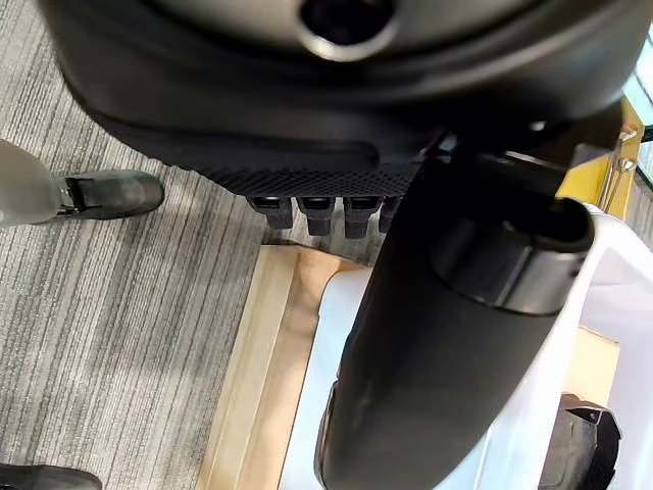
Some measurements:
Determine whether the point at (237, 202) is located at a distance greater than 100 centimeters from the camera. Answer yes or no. No
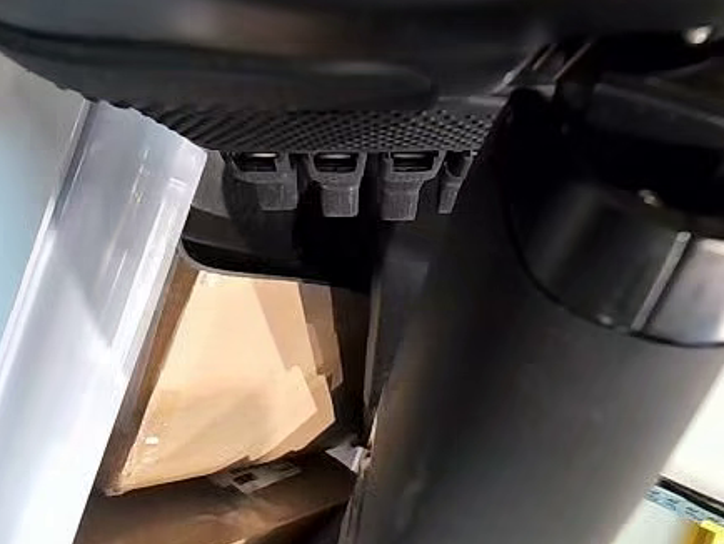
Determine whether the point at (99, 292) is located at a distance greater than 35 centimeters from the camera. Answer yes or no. No
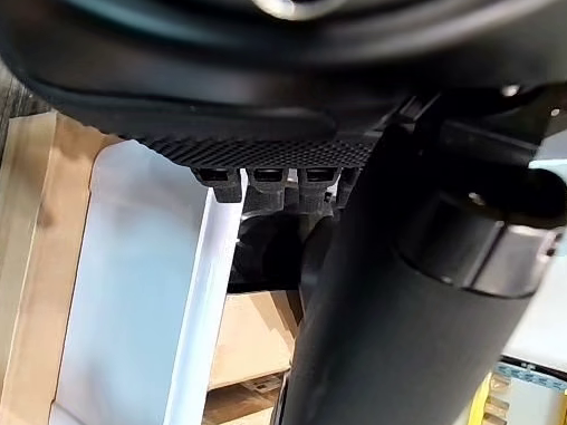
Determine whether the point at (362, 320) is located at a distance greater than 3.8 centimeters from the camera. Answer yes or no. Yes
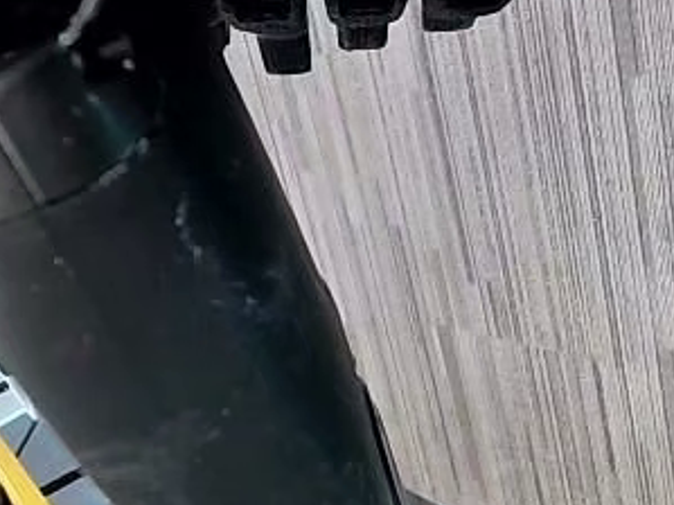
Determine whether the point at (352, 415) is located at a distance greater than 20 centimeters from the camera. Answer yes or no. No
